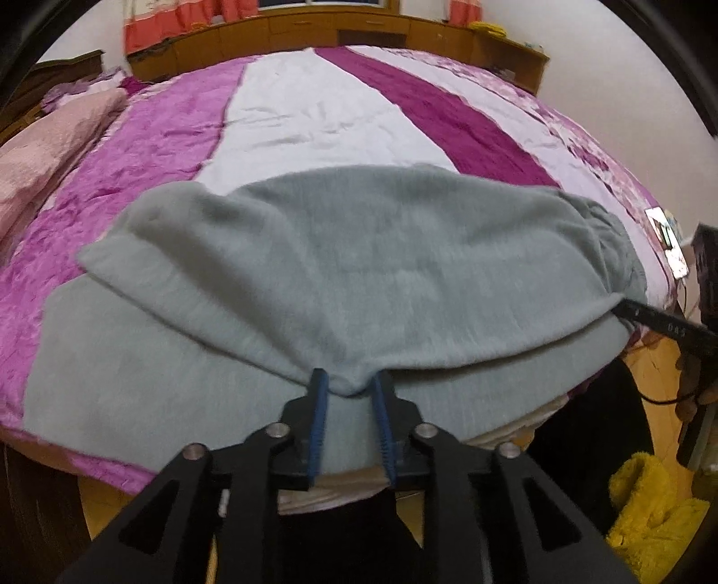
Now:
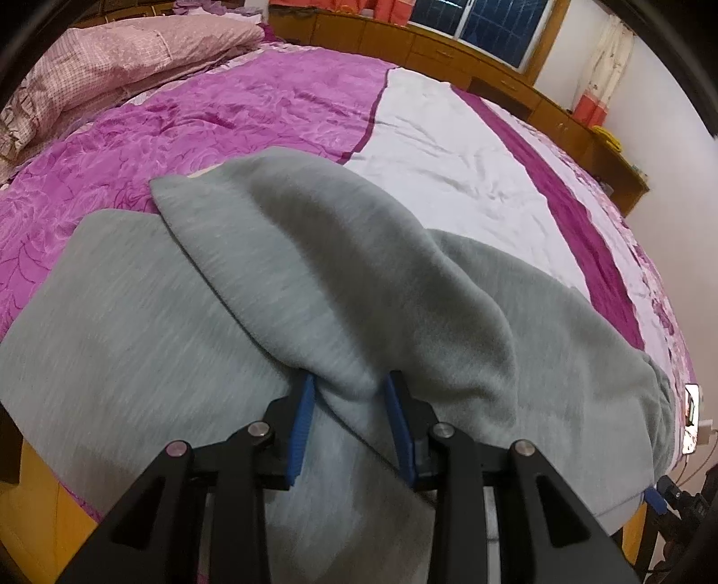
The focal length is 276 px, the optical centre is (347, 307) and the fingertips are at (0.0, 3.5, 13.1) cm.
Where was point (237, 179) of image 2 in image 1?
[117, 227]
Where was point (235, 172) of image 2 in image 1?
[120, 224]
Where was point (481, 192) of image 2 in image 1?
[316, 132]
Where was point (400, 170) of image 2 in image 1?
[237, 155]
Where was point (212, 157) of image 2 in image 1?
[108, 220]
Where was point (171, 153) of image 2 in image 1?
[84, 232]
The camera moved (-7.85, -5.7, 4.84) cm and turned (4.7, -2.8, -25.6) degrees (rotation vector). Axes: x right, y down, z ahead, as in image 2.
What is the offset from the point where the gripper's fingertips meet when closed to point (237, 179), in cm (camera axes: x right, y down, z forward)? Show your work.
Match in image 1: (117, 227)
Lens distortion: too large to triangulate
Depth by eye ~ 14.3 cm
Right of the camera ~ -6.6 cm
Down from the camera ~ -7.6 cm
From the fingertips = (right, down, depth) - fingertips = (-6.6, -7.6, 14.3) - (0.0, 3.5, 13.1) = (-6.6, -11.1, 1.2) cm
Between the fingers? no
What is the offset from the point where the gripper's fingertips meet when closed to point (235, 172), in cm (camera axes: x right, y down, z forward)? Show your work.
Match in image 1: (120, 224)
Lens distortion: too large to triangulate
Depth by eye ~ 14.5 cm
Right of the camera ~ -6.9 cm
Down from the camera ~ -8.3 cm
From the fingertips = (right, down, depth) - fingertips = (-6.9, -8.3, 14.5) - (0.0, 3.5, 13.1) = (-6.9, -11.8, 1.4) cm
Between the fingers? no
